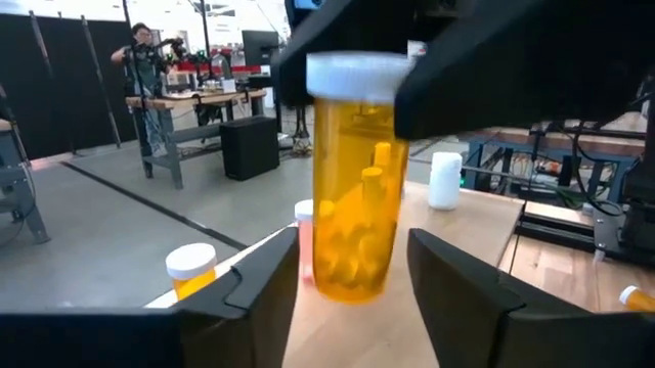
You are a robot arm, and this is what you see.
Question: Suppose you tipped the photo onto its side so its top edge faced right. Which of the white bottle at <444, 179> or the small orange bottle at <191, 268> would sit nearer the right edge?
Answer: the white bottle

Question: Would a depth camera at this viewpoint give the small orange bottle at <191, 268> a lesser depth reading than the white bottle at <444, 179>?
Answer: yes

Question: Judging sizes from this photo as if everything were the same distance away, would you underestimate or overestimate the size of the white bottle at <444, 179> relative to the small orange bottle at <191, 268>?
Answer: underestimate

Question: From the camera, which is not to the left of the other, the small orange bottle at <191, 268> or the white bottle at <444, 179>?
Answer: the white bottle

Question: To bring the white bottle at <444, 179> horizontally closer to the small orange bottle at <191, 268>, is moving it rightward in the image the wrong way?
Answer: yes

